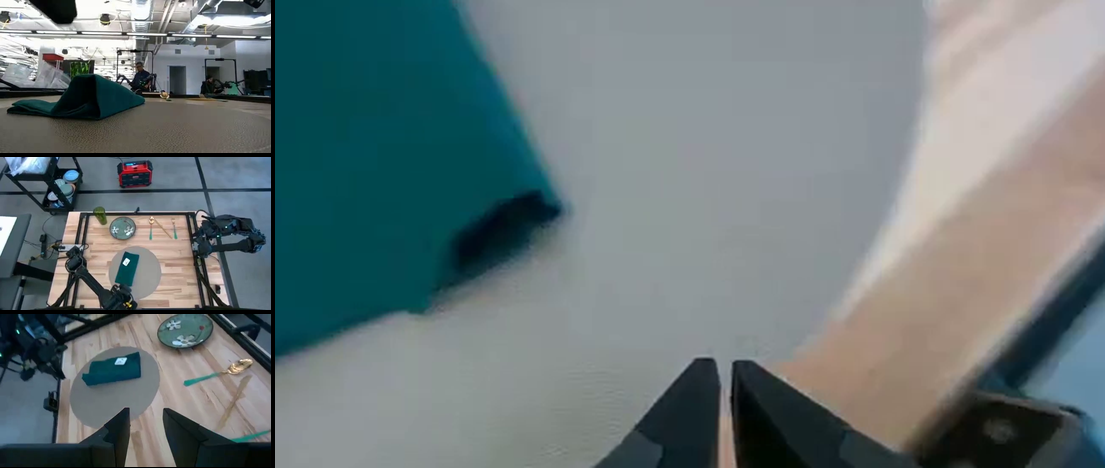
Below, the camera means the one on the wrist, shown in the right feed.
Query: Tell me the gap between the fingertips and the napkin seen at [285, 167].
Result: ~138 mm
